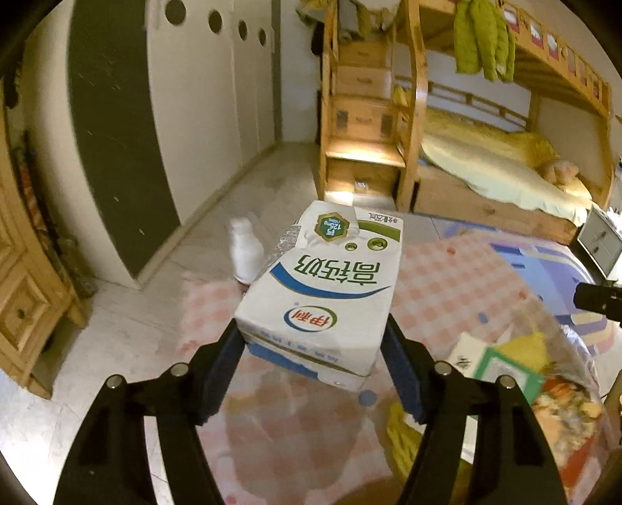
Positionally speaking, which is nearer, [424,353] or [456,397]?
[456,397]

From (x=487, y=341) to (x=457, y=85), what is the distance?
8.980ft

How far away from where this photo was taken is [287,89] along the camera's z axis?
2.073 m

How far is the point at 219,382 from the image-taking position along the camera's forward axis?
0.073 meters

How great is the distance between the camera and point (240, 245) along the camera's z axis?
7.42 inches

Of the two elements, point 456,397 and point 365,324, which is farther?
point 365,324

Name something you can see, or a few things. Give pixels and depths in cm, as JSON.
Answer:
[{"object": "pink checked cloth", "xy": [449, 288], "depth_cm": 25.2}]

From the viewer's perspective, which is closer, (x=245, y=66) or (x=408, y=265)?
(x=408, y=265)

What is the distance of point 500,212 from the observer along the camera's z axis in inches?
42.75

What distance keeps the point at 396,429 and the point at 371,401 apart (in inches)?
1.26

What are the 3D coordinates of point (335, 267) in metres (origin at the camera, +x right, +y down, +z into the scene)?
(0.012, 0.007, 0.117)

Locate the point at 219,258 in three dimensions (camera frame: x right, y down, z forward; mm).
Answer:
(-379, 22, 953)

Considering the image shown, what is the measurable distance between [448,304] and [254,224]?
1.028 metres

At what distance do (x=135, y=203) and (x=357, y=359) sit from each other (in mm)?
952

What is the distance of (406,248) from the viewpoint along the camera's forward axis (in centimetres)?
31.0

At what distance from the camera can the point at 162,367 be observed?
0.566 m

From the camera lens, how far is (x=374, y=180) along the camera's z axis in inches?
51.42

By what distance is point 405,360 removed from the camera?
7.5 cm
